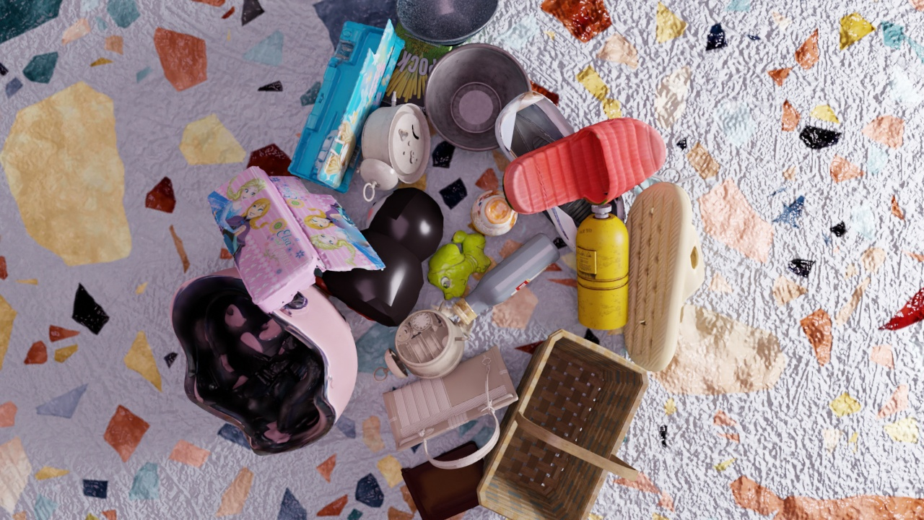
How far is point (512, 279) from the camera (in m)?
0.894
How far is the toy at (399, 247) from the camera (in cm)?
88.2
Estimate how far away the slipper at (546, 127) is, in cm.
91.2
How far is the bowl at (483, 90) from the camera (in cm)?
91.6
